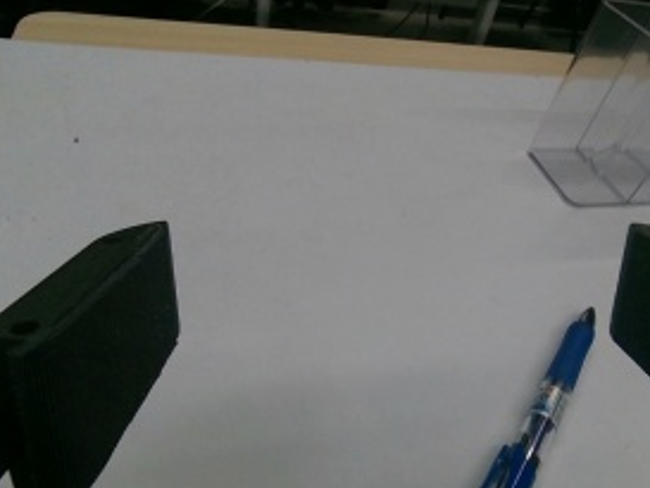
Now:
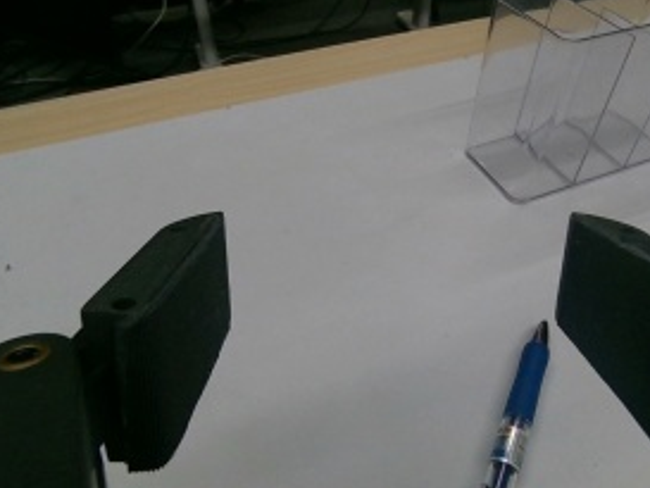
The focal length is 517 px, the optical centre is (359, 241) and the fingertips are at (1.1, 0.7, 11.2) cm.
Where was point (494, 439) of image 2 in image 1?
[535, 396]
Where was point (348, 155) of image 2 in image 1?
[416, 128]
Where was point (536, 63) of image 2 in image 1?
[610, 93]
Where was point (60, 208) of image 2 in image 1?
[134, 103]
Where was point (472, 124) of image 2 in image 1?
[539, 131]
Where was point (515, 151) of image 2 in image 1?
[576, 162]
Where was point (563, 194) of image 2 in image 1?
[617, 209]
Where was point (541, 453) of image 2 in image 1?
[576, 424]
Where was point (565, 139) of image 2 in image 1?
[624, 165]
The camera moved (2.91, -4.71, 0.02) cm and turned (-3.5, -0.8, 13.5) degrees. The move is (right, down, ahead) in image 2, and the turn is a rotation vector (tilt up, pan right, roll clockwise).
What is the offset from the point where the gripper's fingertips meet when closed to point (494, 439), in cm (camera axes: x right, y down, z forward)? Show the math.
Same point in image 1: (535, 396)
Lens distortion: small
Corrected for the turn = (535, 396) rotated by (3.5, 0.8, -13.5) degrees = (568, 318)
Parallax in y = 318 - 439 = -121 px
Pixels from centre = 318 - 241 = 77 px
Depth = (focal length * move down - pixels from centre * move ahead) / parallax = (517 * (-4.71) - 77 * 0.02) / (-121) = (-2435.07 - 1.54) / (-121) = -2436.61 / (-121) = 20.1 cm
Right of the camera = (x - centre x) * depth / focal length = (494 - 359) * 20.1 / 517 = 5.2 cm
Down from the camera = (y - centre y) * depth / focal length = (439 - 241) * 20.1 / 517 = 7.7 cm
Offset = (right, down, depth) - fingertips = (5.2, 7.7, 20.1) - (1.1, 0.7, 11.2) = (4.1, 7.0, 8.9) cm
Would the fingertips close on that exact spot? no
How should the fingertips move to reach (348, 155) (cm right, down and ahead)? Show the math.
Same point in image 1: (416, 128)
Lens distortion: small
Corrected for the turn = (416, 128) rotated by (3.5, 0.8, -13.5) degrees = (392, 83)
Parallax in y = 83 - 155 = -72 px
Pixels from centre = 83 - 241 = -158 px
Depth = (focal length * move down - pixels from centre * move ahead) / parallax = (517 * (-4.71) - (-158) * 0.02) / (-72) = (-2435.07 - (-3.16)) / (-72) = -2431.91 / (-72) = 33.8 cm
Right of the camera = (x - centre x) * depth / focal length = (348 - 359) * 33.8 / 517 = -0.7 cm
Down from the camera = (y - centre y) * depth / focal length = (155 - 241) * 33.8 / 517 = -5.6 cm
Offset = (right, down, depth) - fingertips = (-0.7, -5.6, 33.8) - (1.1, 0.7, 11.2) = (-1.8, -6.3, 22.6) cm
Would the fingertips close on that exact spot? no
